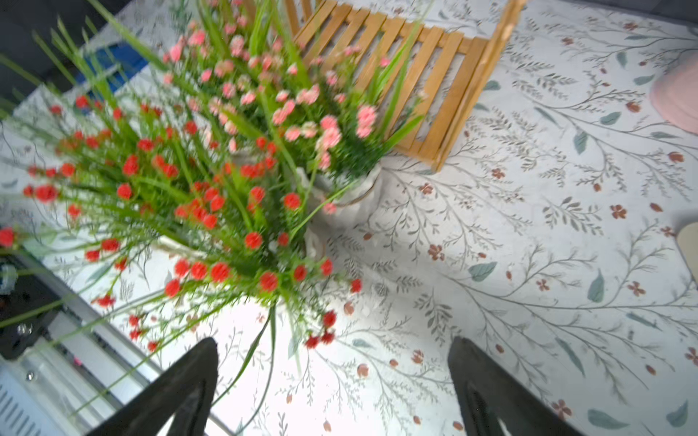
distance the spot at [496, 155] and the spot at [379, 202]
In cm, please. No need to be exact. 17 centimetres
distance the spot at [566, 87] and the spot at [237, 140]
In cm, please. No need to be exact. 45 centimetres
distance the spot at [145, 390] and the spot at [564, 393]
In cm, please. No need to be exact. 33 centimetres
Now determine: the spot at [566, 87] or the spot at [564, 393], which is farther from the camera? the spot at [566, 87]
